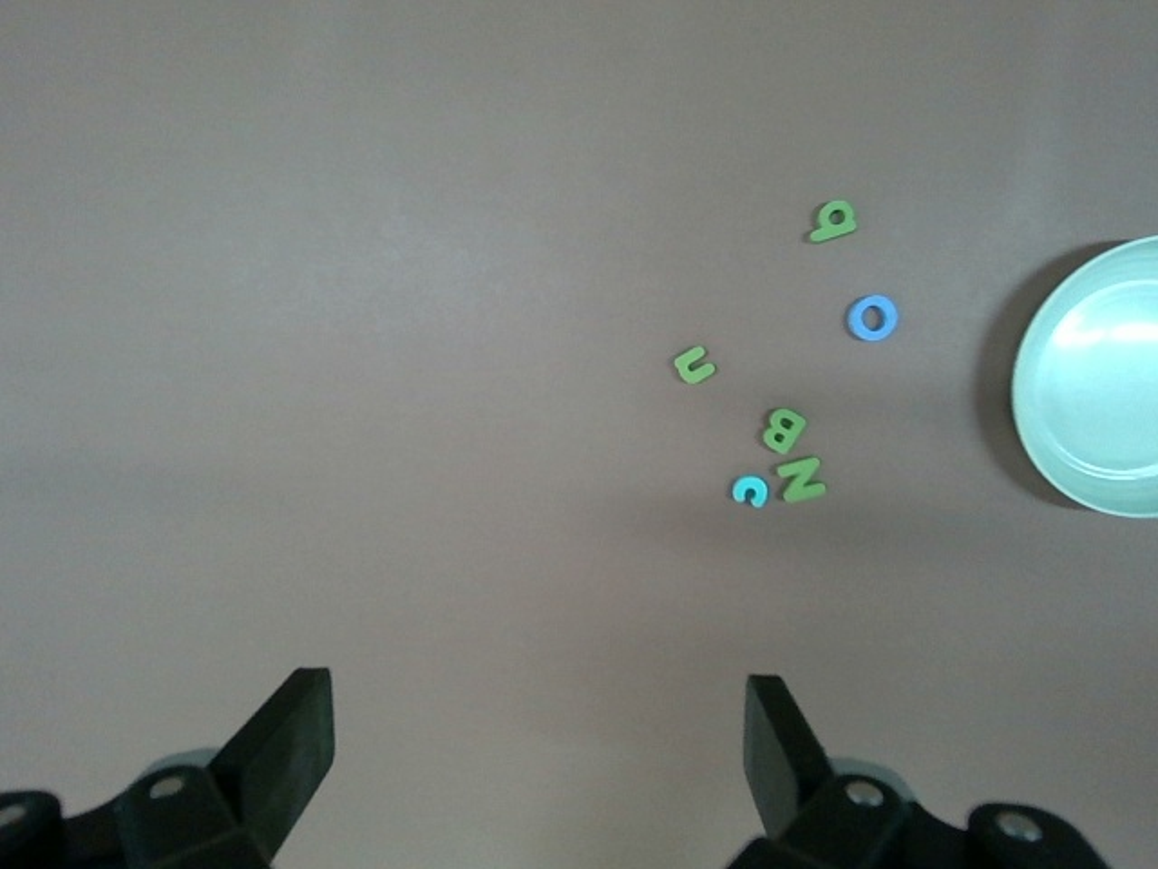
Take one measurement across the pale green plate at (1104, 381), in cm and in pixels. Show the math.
True size ≈ 17.1 cm
Opposite edges: (1083, 265), (1083, 504)
Size in pixels = 504 − 265 = 239 px
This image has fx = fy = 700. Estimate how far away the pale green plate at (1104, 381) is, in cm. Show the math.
Depth = focal length × true size / size in pixels = 700 × 17.1 / 239 = 50.1 cm
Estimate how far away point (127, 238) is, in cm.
52.4
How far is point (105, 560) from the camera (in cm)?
56.8
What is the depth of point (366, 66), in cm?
49.8
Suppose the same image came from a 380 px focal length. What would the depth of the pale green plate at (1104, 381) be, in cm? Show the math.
Depth = focal length × true size / size in pixels = 380 × 17.1 / 239 = 27.2 cm
